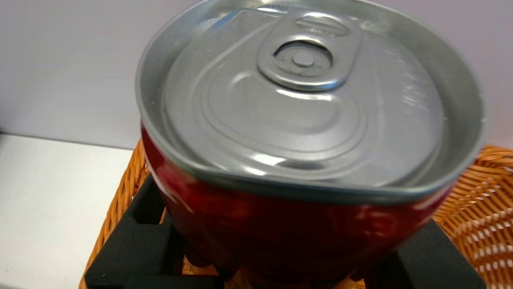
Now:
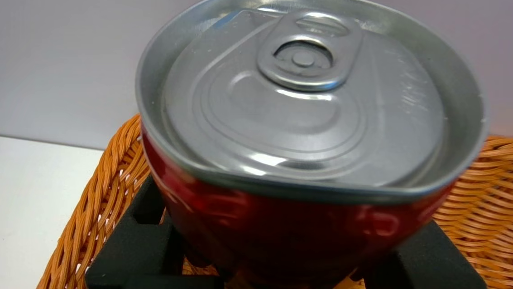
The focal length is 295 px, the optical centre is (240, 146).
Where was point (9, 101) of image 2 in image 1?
[54, 111]
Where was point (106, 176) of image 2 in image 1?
[144, 169]
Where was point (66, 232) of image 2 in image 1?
[120, 209]
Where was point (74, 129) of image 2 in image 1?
[106, 132]
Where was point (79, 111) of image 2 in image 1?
[112, 118]
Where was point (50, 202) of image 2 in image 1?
[87, 192]
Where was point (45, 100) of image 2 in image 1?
[86, 110]
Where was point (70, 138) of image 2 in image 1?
[101, 139]
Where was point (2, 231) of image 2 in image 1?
[51, 216]
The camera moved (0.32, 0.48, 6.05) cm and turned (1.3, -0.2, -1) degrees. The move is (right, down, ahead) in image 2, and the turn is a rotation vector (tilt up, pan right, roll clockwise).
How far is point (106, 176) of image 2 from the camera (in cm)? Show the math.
In image 1: (144, 169)
Lens distortion: small
Without the rotation = (144, 169) rotated by (-1.3, 0.2, 1) degrees = (145, 174)
Shift in x = 145 - 106 = 39 px
Pixels from centre = 145 - 240 = -95 px
Depth = (focal length × move right - pixels from centre × move ahead) / shift = (295 × 0.32 - (-95) × 6.05) / 39 = (94.4 - (-574.75)) / 39 = 669.15 / 39 = 17.2 cm
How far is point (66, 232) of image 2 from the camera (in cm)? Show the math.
In image 1: (120, 209)
Lens distortion: small
Without the rotation = (120, 209) rotated by (-1.3, 0.2, 1) degrees = (119, 214)
Shift in x = 119 - 66 = 53 px
Pixels from centre = 119 - 240 = -121 px
Depth = (focal length × move right - pixels from centre × move ahead) / shift = (295 × 0.32 - (-121) × 6.05) / 53 = (94.4 - (-732.05)) / 53 = 826.45 / 53 = 15.6 cm
